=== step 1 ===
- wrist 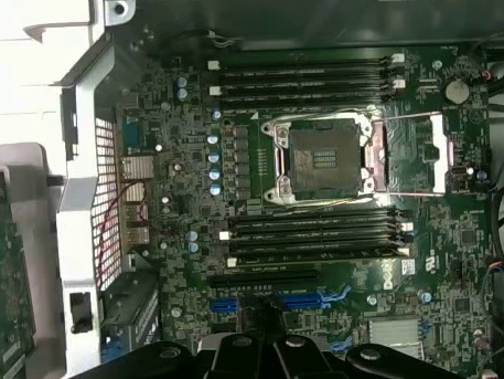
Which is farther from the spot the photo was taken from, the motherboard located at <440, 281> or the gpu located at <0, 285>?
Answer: the motherboard
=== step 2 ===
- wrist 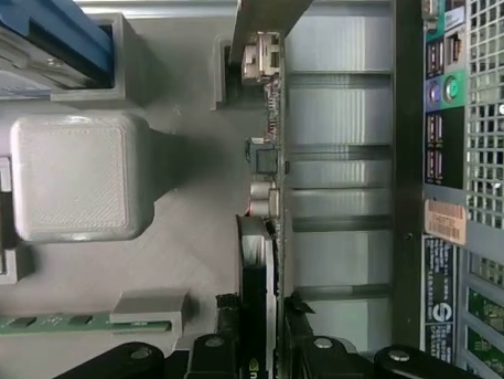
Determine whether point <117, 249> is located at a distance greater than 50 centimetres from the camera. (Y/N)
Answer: N
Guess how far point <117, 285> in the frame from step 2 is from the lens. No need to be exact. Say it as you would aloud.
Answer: twenty-four centimetres
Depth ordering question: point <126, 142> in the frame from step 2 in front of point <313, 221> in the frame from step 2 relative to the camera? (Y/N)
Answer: Y
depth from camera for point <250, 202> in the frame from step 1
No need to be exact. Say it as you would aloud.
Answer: thirty-six centimetres
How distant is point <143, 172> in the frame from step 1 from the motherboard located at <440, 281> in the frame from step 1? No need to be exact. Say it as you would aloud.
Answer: twenty-six centimetres
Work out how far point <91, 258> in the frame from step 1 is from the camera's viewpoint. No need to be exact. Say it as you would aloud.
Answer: twenty-one centimetres
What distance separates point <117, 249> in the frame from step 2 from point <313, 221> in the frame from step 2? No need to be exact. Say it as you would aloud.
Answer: eleven centimetres
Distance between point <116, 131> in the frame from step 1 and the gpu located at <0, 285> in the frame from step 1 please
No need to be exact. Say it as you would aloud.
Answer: fourteen centimetres
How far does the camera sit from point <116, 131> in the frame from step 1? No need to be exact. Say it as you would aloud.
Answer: thirty-two centimetres
